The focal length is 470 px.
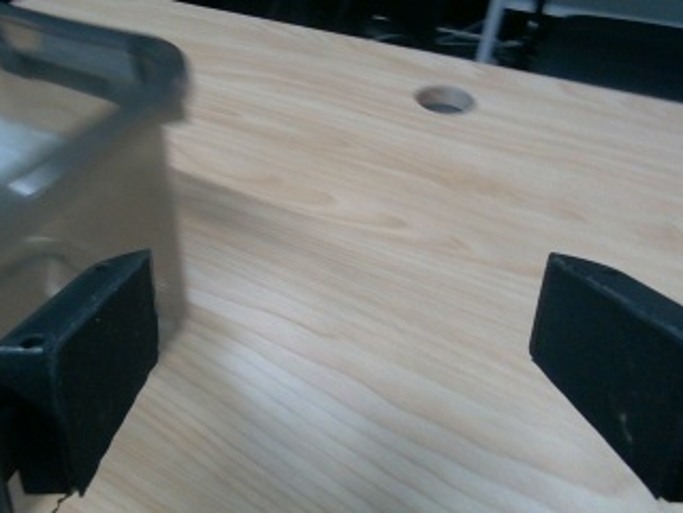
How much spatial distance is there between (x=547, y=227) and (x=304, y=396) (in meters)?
0.18

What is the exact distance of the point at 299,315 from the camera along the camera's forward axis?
0.783ft

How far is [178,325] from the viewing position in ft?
0.75

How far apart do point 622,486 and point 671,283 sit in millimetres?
127

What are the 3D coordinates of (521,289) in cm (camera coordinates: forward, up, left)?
(25.9, -1.8, -9.6)

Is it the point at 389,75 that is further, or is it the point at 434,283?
the point at 389,75

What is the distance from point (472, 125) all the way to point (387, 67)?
118 millimetres

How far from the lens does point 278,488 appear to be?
18.1 centimetres

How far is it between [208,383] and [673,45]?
3.678 ft

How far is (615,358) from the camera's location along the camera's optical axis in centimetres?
7.6

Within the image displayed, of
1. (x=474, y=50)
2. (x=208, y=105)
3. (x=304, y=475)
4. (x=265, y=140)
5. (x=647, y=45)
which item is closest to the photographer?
(x=304, y=475)

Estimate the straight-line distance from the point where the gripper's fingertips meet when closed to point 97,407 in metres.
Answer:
0.06

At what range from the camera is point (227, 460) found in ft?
0.61

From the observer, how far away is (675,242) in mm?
291

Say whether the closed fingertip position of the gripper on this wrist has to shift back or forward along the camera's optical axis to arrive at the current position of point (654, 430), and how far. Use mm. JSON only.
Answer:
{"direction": "back", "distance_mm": 43}

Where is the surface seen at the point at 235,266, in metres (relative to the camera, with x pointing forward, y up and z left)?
(0.259, -0.005, 0.060)

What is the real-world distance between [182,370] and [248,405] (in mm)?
37

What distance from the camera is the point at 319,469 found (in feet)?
0.61

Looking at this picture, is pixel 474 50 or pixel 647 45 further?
pixel 474 50

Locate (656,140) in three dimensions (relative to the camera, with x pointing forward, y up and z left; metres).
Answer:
(0.368, 0.087, -0.234)

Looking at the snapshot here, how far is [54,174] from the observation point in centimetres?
12.9

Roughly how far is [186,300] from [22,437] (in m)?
0.18

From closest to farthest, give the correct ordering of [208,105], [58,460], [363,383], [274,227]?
[58,460], [363,383], [274,227], [208,105]

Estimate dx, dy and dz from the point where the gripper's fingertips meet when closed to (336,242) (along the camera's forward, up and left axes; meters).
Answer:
(0.164, 0.015, 0.002)

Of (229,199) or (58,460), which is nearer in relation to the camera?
(58,460)

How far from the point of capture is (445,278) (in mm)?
261

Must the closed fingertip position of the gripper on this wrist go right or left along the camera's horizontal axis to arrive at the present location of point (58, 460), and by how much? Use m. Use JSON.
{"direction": "left", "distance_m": 0.036}
